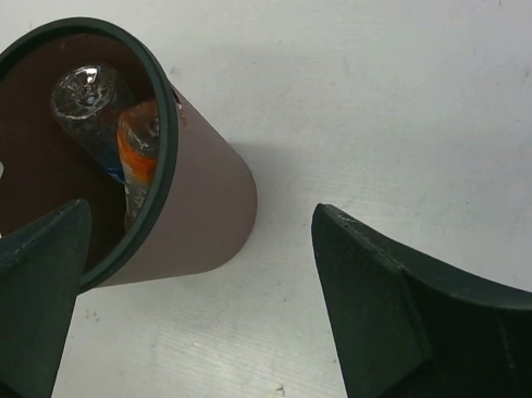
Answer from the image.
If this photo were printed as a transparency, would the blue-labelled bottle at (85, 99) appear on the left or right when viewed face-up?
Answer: left
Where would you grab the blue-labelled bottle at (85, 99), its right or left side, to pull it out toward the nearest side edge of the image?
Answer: left
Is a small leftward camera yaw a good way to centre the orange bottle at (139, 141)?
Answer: yes
